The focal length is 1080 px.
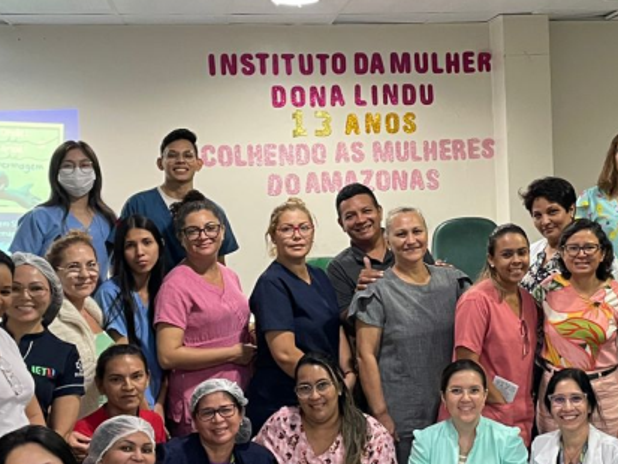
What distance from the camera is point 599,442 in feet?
11.2

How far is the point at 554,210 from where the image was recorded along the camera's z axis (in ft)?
13.1

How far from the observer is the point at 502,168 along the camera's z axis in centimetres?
748

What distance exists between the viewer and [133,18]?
6.97 metres

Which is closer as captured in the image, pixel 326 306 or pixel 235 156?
pixel 326 306

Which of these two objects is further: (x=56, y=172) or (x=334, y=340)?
(x=56, y=172)

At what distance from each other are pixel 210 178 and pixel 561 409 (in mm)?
4470

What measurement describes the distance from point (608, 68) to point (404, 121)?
152 centimetres

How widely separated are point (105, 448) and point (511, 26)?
16.1 ft

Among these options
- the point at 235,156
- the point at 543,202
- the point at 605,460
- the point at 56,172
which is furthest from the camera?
the point at 235,156

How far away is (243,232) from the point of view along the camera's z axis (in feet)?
24.9

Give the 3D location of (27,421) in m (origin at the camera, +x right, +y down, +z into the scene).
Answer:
(-0.78, 0.54, 3.17)

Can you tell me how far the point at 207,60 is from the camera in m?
7.43

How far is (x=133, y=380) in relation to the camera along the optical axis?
3.50 m

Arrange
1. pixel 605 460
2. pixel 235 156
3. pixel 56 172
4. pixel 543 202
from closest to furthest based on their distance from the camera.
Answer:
1. pixel 605 460
2. pixel 543 202
3. pixel 56 172
4. pixel 235 156

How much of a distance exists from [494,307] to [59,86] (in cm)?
448

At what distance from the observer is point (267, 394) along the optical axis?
13.0 feet

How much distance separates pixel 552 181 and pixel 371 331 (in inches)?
36.9

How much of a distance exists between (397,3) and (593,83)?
6.05 feet

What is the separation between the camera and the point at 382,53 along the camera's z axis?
753 centimetres

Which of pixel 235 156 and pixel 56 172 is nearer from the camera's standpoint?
pixel 56 172

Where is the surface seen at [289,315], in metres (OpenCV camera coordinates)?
(-0.06, 0.29, 3.86)

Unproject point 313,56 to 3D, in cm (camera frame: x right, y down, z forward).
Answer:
(4, -119, 749)
